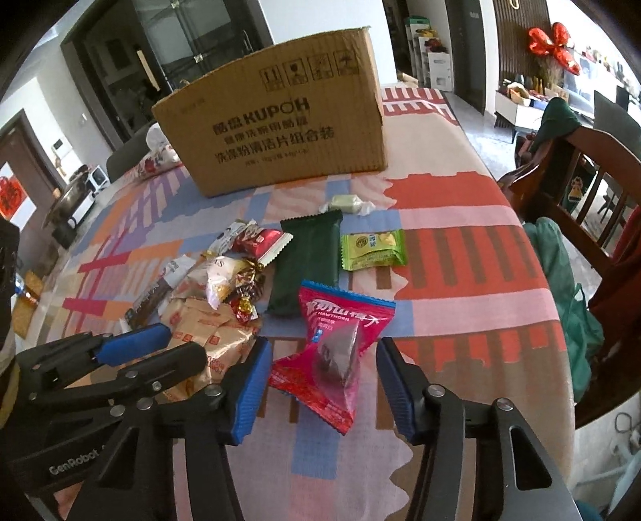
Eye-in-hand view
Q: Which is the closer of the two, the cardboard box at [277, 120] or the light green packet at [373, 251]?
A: The light green packet is in front.
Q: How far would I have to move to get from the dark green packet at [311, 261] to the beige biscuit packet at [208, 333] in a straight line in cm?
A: Around 8.6 cm, point to point.
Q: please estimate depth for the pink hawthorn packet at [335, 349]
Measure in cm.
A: I'd say 11.5 cm.
